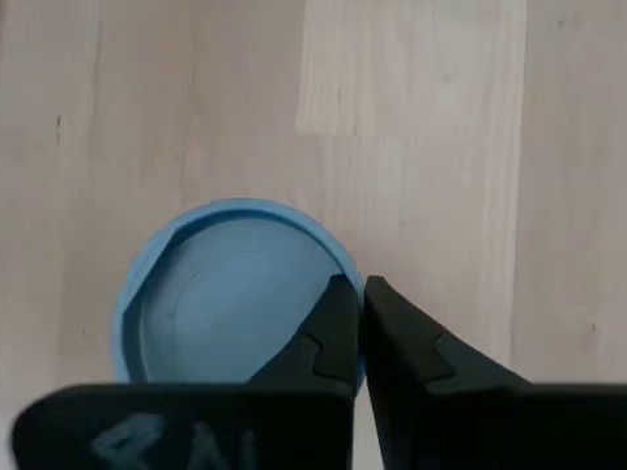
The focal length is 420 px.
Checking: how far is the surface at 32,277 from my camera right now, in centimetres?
I'd say 18.2 cm.
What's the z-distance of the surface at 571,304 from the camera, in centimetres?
Maybe 16.3 cm.
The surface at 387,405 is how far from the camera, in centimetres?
It's 8.1 cm away.
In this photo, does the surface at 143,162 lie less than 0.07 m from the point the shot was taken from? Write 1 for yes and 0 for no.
0
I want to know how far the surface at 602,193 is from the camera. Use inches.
Roughly 6.5 in.
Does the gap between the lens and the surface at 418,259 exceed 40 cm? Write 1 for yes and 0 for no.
0
